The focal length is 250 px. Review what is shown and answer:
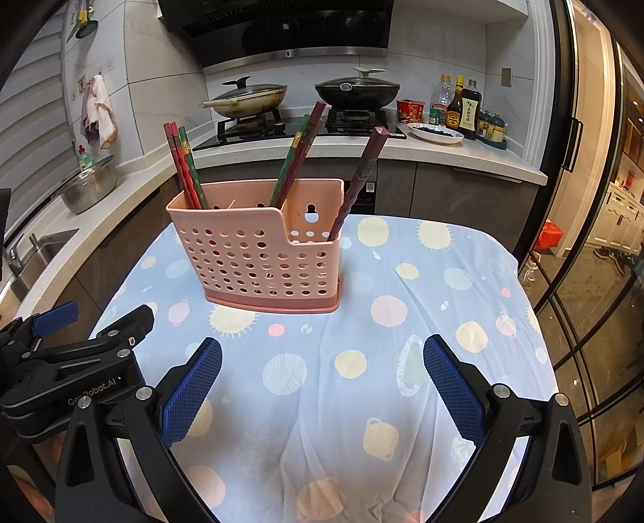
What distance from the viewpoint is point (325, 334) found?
0.280 m

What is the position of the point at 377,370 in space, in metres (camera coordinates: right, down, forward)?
(0.057, 0.105, 0.244)

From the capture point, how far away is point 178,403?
5.9 cm

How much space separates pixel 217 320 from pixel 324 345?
0.140 metres

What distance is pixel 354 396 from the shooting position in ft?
0.735

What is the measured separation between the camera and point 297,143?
8.94 inches

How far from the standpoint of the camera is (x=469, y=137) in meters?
0.797

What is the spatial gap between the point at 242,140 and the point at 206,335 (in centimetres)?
73.3

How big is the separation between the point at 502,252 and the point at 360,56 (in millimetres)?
1081

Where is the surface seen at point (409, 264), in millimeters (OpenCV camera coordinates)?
(128, -9, 359)

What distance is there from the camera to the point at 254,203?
0.901 ft

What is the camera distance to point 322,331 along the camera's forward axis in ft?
0.925

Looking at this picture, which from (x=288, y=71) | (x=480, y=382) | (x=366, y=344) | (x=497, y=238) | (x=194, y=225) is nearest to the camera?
(x=480, y=382)

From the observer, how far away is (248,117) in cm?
88.5

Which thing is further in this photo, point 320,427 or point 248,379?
point 248,379

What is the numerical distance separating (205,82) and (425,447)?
1.555 metres

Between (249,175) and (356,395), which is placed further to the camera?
(249,175)

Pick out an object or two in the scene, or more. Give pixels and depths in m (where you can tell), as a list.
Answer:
- glass door (584, 282)
- planet-print cloth (362, 334): 0.277 m
- pink perforated utensil holder (262, 258): 0.248 m
